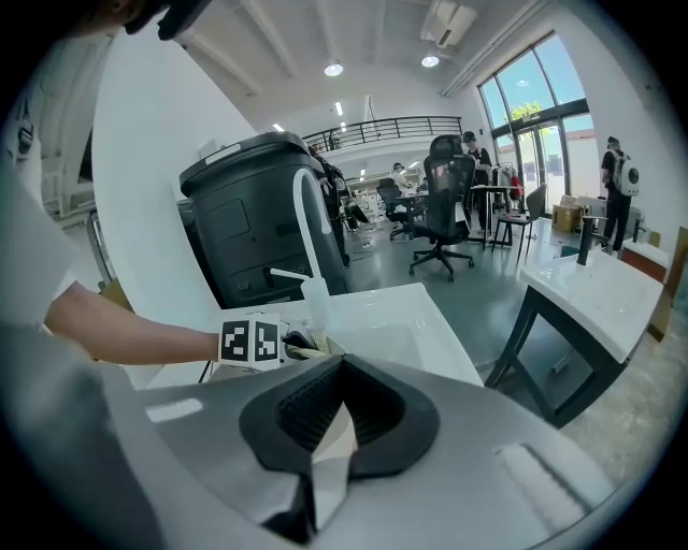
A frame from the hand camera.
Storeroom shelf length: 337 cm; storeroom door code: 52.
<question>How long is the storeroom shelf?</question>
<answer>The storeroom shelf is 337 cm long.</answer>
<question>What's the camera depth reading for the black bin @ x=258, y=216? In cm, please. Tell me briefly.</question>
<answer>Estimated at 49.8 cm.</answer>
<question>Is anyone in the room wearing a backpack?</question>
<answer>Yes, a person standing on the right is wearing one.</answer>
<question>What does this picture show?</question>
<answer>A fisheye view of a bright, high-ceilinged workspace with a white sink and curved faucet near the gripper, a person's arm reaching in, and office chairs, tables and people in the background.</answer>
